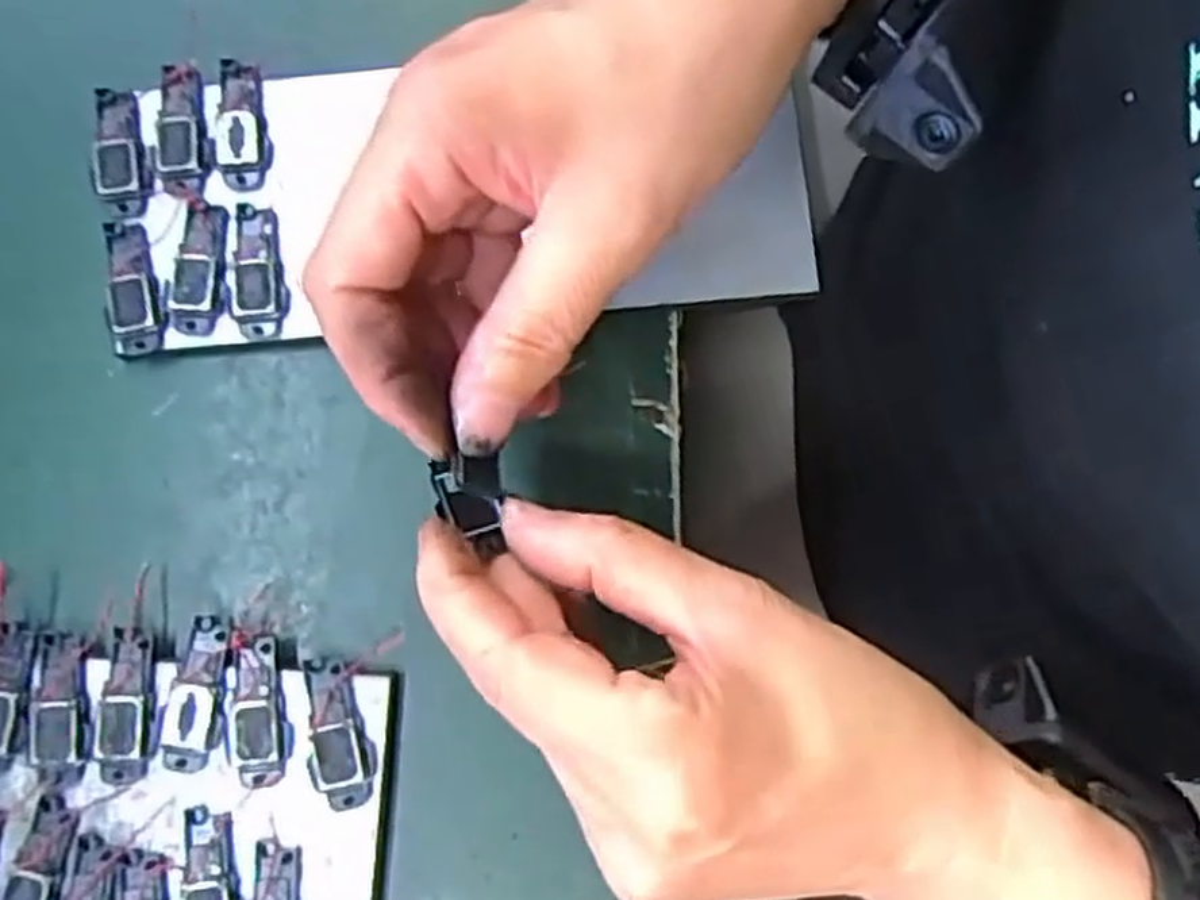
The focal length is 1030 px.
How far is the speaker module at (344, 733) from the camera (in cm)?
27.7
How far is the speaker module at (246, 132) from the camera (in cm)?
30.5
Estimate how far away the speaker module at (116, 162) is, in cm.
30.5
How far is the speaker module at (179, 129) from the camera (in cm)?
30.4
